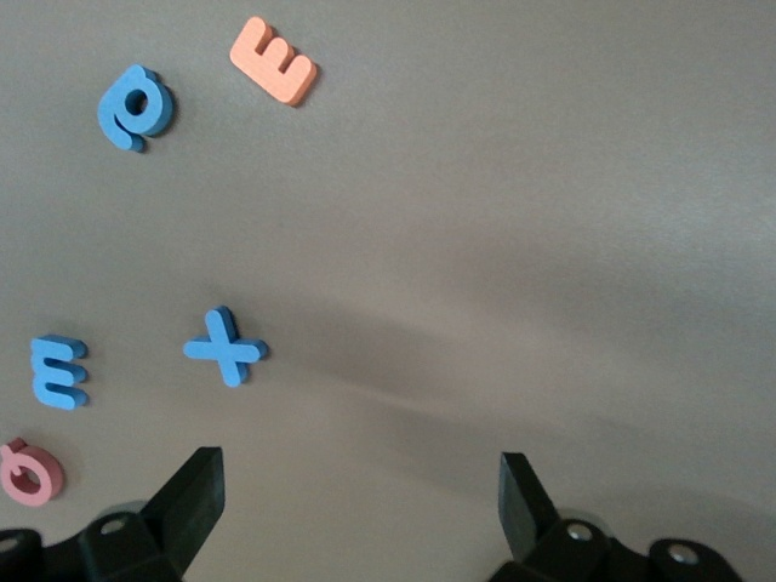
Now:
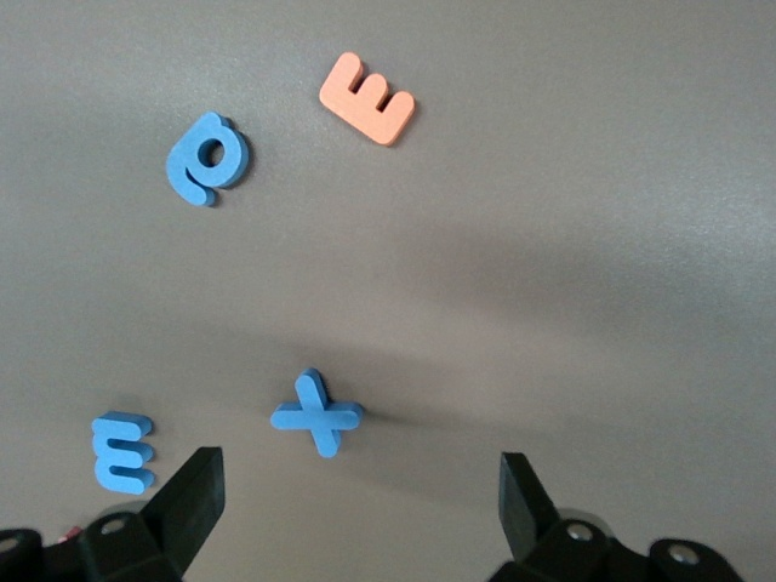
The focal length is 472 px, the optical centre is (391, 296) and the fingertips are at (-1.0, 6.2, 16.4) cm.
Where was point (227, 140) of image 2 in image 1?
[150, 91]
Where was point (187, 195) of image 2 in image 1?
[115, 140]
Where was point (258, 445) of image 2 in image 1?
[174, 373]
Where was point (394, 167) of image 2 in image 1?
[298, 126]
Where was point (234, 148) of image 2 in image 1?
[156, 99]
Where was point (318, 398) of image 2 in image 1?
[224, 331]
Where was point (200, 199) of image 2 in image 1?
[127, 144]
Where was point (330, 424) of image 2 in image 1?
[234, 357]
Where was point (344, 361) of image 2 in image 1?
[253, 302]
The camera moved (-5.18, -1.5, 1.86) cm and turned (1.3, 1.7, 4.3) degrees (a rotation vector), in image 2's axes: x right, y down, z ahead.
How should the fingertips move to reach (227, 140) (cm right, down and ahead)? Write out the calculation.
Match in image 1: (150, 91)
Lens distortion: small
With the camera's turn undone = (150, 91) rotated by (-1.3, -1.7, -4.3) degrees = (120, 120)
Parallax in x = 120 - 227 = -107 px
Pixels from centre = 120 - 391 = -271 px
Depth = (focal length * move right - pixels from centre * move ahead) / parallax = (472 * (-5.18) - (-271) * 1.86) / (-107) = (-2444.96 - (-504.06)) / (-107) = -1940.9 / (-107) = 18.1 cm
Right of the camera = (x - centre x) * depth / focal length = (227 - 391) * 18.1 / 472 = -6.3 cm
Down from the camera = (y - centre y) * depth / focal length = (140 - 296) * 18.1 / 472 = -6.0 cm
Offset = (right, down, depth) - fingertips = (-6.3, -6.0, 18.1) - (-1.0, 6.2, 16.4) = (-5.3, -12.2, 1.7) cm
Between the fingers? no
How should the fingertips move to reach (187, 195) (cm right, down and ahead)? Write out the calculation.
Match in image 1: (115, 140)
Lens distortion: small
With the camera's turn undone = (115, 140) rotated by (-1.3, -1.7, -4.3) degrees = (87, 171)
Parallax in x = 87 - 187 = -100 px
Pixels from centre = 87 - 391 = -304 px
Depth = (focal length * move right - pixels from centre * move ahead) / parallax = (472 * (-5.18) - (-304) * 1.86) / (-100) = (-2444.96 - (-565.44)) / (-100) = -1879.52 / (-100) = 18.8 cm
Right of the camera = (x - centre x) * depth / focal length = (187 - 391) * 18.8 / 472 = -8.1 cm
Down from the camera = (y - centre y) * depth / focal length = (195 - 296) * 18.8 / 472 = -4.0 cm
Offset = (right, down, depth) - fingertips = (-8.1, -4.0, 18.8) - (-1.0, 6.2, 16.4) = (-7.1, -10.2, 2.4) cm
Between the fingers? no
